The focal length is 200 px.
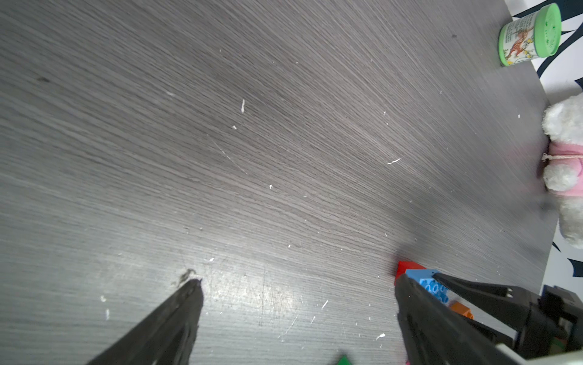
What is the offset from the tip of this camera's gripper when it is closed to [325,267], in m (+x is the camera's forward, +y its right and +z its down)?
(0.116, 0.029, 0.039)

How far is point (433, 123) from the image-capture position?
27.5 centimetres

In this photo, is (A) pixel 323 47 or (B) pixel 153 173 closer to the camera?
(B) pixel 153 173

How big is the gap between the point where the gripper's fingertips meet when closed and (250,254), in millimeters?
90

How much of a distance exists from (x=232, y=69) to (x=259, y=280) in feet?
0.55

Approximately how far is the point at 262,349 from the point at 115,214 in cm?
16.1

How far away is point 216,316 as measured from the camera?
16.6cm

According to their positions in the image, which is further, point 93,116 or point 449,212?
point 449,212

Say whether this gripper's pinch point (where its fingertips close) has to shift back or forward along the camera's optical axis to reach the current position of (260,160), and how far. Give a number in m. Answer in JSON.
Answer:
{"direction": "forward", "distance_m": 0.078}

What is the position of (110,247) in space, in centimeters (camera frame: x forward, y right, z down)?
(13.3, -12.2, 4.4)

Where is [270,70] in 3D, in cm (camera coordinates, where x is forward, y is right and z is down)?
(17.1, -2.2, -8.2)

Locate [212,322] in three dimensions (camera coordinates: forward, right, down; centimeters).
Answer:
(16.5, -6.9, 11.1)

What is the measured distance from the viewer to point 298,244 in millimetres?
195

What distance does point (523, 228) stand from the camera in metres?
0.44

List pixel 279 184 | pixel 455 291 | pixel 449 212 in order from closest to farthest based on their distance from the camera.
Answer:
pixel 279 184 → pixel 455 291 → pixel 449 212

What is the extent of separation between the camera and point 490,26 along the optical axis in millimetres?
319

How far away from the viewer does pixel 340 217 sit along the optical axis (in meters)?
0.22

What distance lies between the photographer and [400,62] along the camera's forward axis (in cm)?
23.8

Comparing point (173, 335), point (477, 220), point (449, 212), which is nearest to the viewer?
point (173, 335)

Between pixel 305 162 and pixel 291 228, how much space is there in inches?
2.33

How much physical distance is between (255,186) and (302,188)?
0.04 meters

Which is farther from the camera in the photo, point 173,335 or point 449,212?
point 449,212

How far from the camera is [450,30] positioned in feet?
0.90

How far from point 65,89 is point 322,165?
18.3cm

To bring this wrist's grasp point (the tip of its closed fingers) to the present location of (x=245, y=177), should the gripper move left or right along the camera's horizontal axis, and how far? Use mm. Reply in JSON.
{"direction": "left", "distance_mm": 42}

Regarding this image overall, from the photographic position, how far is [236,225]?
168 mm

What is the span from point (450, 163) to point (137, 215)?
372 mm
